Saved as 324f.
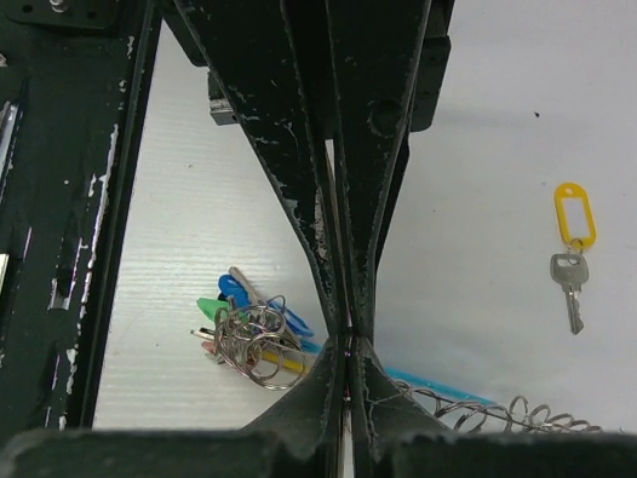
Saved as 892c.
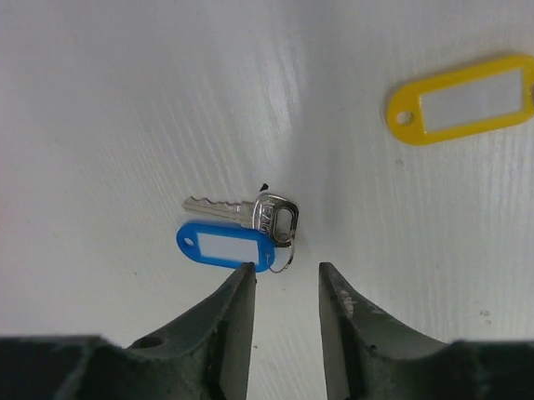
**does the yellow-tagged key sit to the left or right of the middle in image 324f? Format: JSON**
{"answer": "right"}

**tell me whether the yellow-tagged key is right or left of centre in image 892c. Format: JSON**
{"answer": "right"}

